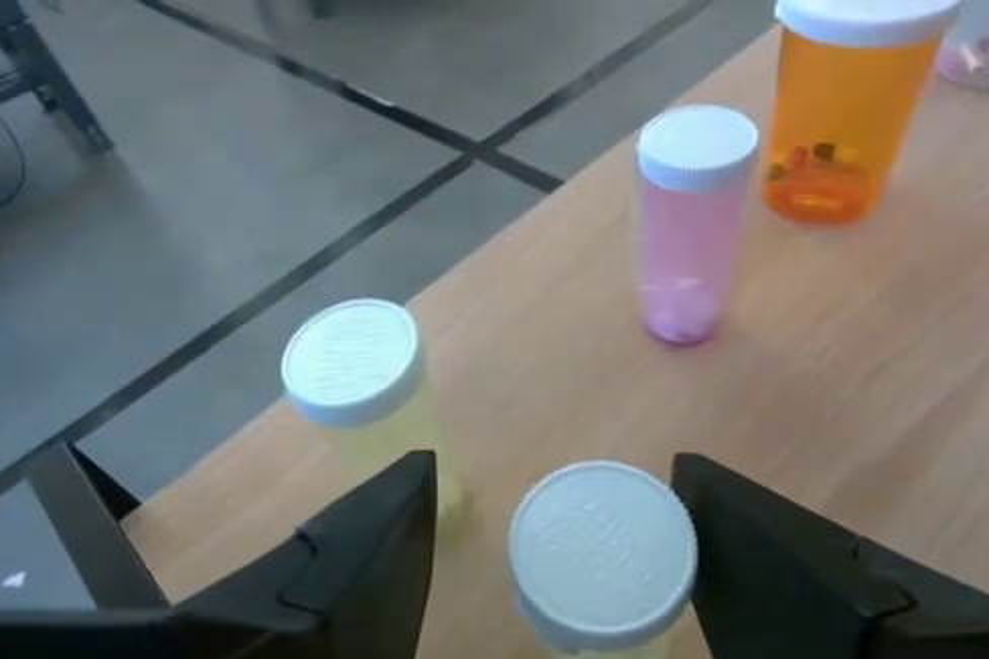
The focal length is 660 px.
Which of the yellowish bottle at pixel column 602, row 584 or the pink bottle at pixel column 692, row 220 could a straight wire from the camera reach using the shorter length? the yellowish bottle
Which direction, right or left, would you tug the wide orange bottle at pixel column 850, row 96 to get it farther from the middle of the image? right
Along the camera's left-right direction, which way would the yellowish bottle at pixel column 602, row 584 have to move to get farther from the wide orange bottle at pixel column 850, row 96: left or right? left
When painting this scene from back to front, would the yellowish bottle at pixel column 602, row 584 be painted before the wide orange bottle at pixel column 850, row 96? no
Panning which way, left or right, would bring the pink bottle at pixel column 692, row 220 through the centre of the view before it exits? right
